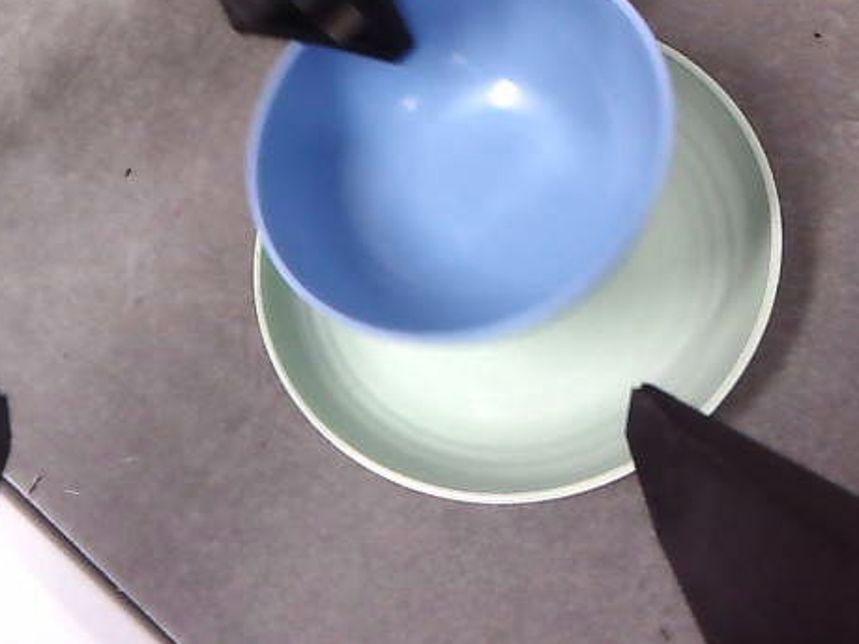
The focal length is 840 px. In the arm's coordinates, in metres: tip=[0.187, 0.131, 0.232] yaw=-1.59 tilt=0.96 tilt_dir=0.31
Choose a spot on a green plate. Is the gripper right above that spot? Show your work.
Green plate: at (504, 420)
Going straight down, the gripper lands at: (568, 575)
Gap right in the image ≈ -0.014 m
Gap up in the image ≈ 0.052 m
Image right, in the arm's axes = (cos(yaw), sin(yaw)) = (cos(-1.59), sin(-1.59)) = (-0.019, -1.000)
Image up, in the arm's axes = (-sin(yaw), cos(yaw)) = (1.000, -0.019)
Move = gap right * image right + gap up * image up = -0.014 * (-0.019, -1.000) + 0.052 * (1.000, -0.019) = (0.052, 0.013) m
Goal = tip + move = (0.187, 0.131) + (0.052, 0.013) = (0.239, 0.144) m
Length of the move = sqrt(0.052^2 + 0.013^2) = 0.054 m
Lined up (within 0.02 m)? 0.054 >= 0.02, so no
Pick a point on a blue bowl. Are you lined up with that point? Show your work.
Blue bowl: at (446, 195)
Going straight down, the gripper lands at: (568, 575)
Gap right in the image ≈ -0.022 m
Gap up in the image ≈ 0.132 m
Image right, in the arm's axes = (cos(yaw), sin(yaw)) = (cos(-1.59), sin(-1.59)) = (-0.019, -1.000)
Image up, in the arm's axes = (-sin(yaw), cos(yaw)) = (1.000, -0.019)
Move = gap right * image right + gap up * image up = -0.022 * (-0.019, -1.000) + 0.132 * (1.000, -0.019) = (0.132, 0.019) m
Goal = tip + move = (0.187, 0.131) + (0.132, 0.019) = (0.319, 0.150) m
Length of the move = sqrt(0.132^2 + 0.019^2) = 0.133 m
Lined up (within 0.02 m)? 0.133 >= 0.02, so no
